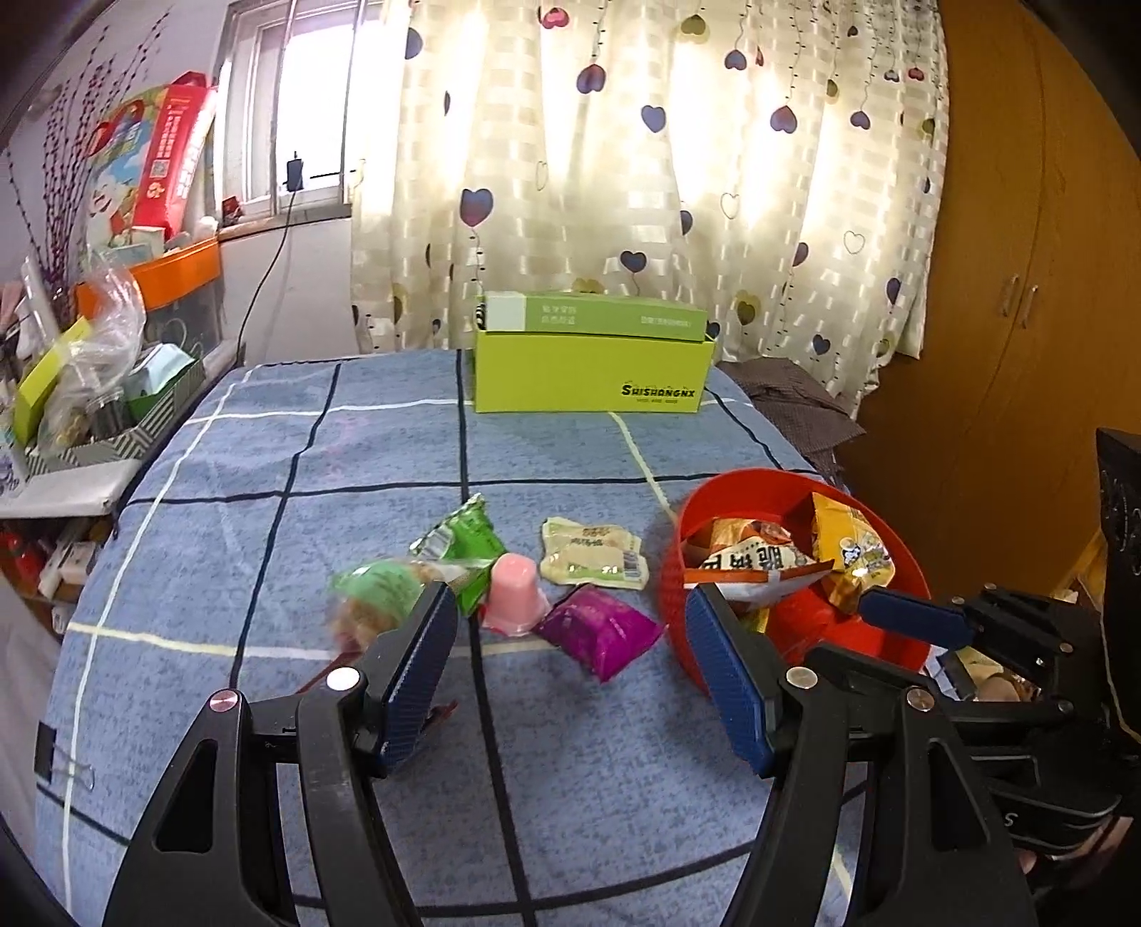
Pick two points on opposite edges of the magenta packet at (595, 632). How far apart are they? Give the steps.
Actual span ~ 4.5 cm
Edges: (576, 660), (620, 600)
Span in the image = sqrt((620 - 576)**2 + (660 - 600)**2) = 74 px
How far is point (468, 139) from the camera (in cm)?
51.3
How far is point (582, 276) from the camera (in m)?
0.736
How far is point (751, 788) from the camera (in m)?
0.188
